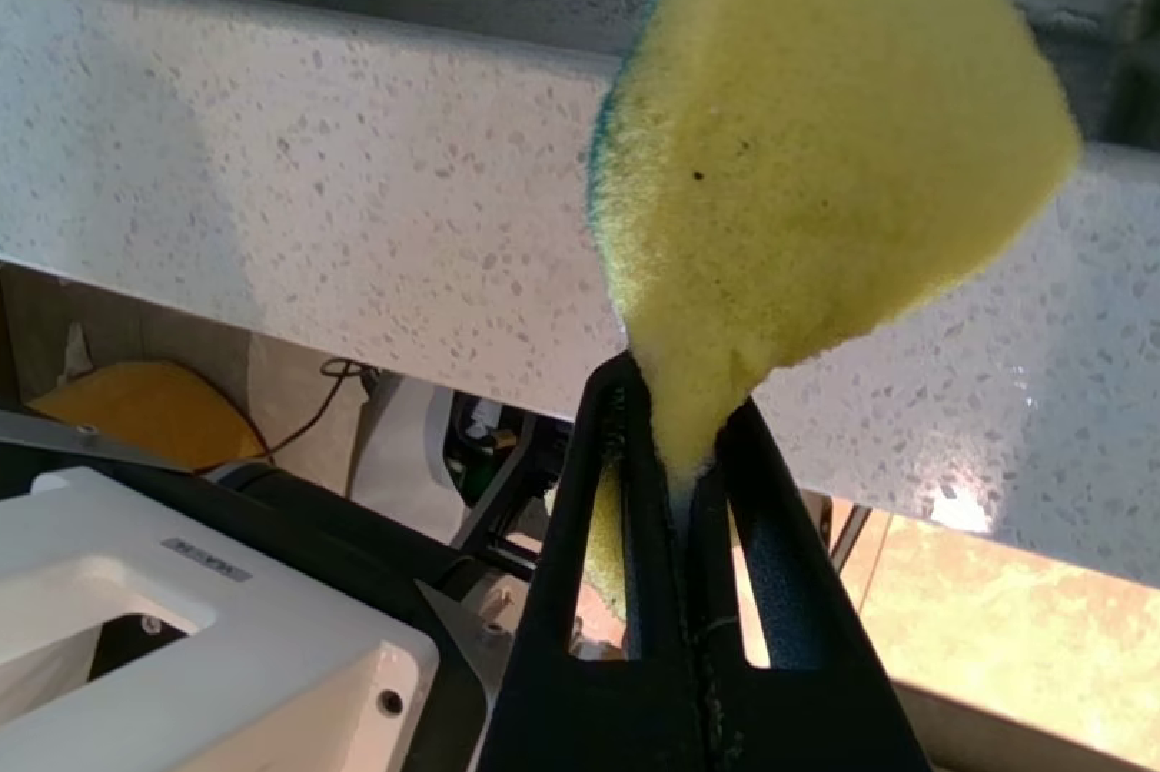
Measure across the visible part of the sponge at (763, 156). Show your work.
True size ≈ 4.3 cm
Opposite edges: (649, 14), (894, 320)
Apparent size = sqrt((894 - 649)^2 + (320 - 14)^2) = 392 px
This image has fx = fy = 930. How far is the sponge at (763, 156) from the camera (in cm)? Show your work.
Depth = focal length * true size / apparent size = 930 * 4.3 / 392 = 10.2 cm
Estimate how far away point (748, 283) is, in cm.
9.9
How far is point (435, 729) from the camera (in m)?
0.408
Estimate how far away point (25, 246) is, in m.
0.348
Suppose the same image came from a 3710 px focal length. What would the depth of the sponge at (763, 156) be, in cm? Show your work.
Depth = focal length * true size / apparent size = 3710 * 4.3 / 392 = 40.7 cm
